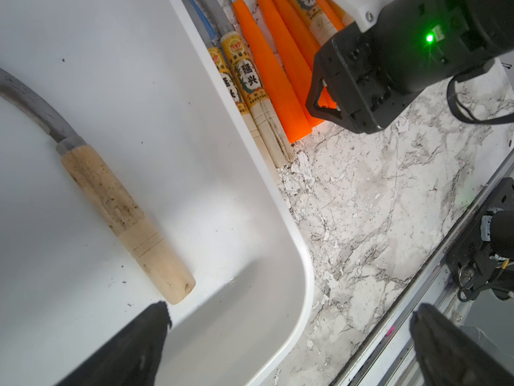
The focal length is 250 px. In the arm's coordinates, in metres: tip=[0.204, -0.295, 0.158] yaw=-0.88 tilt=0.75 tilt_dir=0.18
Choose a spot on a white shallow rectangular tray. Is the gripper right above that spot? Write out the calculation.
White shallow rectangular tray: pixel (76, 17)
Going straight down, the gripper lands at: (219, 258)
Offset right in the picture ≈ -0.123 m
Offset up in the picture ≈ 0.184 m
Picture right, in the arm's axes = (cos(yaw), sin(yaw)) = (cos(-0.88), sin(-0.88)) = (0.637, -0.771)
Picture up, in the arm's axes = (-sin(yaw), cos(yaw)) = (0.771, 0.637)
Move = offset right · picture right + offset up · picture up = -0.123 · (0.637, -0.771) + 0.184 · (0.771, 0.637) = (0.064, 0.212) m
Goal = tip + move = (0.204, -0.295) + (0.064, 0.212) = (0.268, -0.083) m
Length of the move = √(0.064² + 0.212²) = 0.221 m
Lined up (within 0.02 m)? 0.221 ≥ 0.02, so no
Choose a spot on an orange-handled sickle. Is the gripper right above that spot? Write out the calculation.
Orange-handled sickle: pixel (280, 90)
Going straight down, the gripper lands at: (219, 258)
Offset right in the picture ≈ 0.053 m
Offset up in the picture ≈ 0.153 m
Picture right, in the arm's axes = (cos(yaw), sin(yaw)) = (cos(-0.88), sin(-0.88)) = (0.637, -0.771)
Picture up, in the arm's axes = (-sin(yaw), cos(yaw)) = (0.771, 0.637)
Move = offset right · picture right + offset up · picture up = 0.053 · (0.637, -0.771) + 0.153 · (0.771, 0.637) = (0.152, 0.057) m
Goal = tip + move = (0.204, -0.295) + (0.152, 0.057) = (0.356, -0.238) m
Length of the move = √(0.152² + 0.057²) = 0.162 m
Lined up (within 0.02 m)? 0.162 ≥ 0.02, so no
